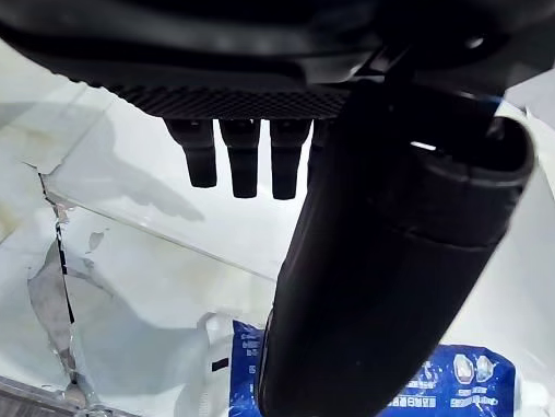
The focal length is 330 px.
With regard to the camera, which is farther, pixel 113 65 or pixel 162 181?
pixel 162 181

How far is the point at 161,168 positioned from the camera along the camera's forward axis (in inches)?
8.94

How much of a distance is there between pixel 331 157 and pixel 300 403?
5.3 centimetres

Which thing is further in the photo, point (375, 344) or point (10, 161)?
point (10, 161)

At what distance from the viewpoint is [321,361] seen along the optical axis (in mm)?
61

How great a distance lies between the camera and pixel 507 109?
0.460 m

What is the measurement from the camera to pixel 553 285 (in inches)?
12.75

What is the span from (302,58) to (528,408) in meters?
0.270

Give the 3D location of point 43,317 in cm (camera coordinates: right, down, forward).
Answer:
(-9.6, 4.5, 13.8)

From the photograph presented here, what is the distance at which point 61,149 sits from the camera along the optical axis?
7.19 inches

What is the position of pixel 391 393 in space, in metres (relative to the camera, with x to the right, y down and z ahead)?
(0.021, 0.035, 0.060)

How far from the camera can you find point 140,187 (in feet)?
0.682

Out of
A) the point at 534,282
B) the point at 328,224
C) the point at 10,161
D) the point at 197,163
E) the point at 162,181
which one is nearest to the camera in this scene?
the point at 328,224

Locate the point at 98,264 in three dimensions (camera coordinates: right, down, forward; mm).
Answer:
(-86, 27, 161)

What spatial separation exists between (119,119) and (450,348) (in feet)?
0.813

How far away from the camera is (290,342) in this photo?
0.209 feet

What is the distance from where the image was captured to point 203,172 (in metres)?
0.148

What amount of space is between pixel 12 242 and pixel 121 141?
0.083 m

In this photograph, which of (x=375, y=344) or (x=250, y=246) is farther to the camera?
(x=250, y=246)

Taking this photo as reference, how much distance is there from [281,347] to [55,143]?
0.178m

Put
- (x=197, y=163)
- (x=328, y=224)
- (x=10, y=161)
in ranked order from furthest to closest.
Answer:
(x=10, y=161) > (x=197, y=163) > (x=328, y=224)

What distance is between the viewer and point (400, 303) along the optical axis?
0.167ft

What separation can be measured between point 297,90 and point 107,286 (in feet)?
0.447
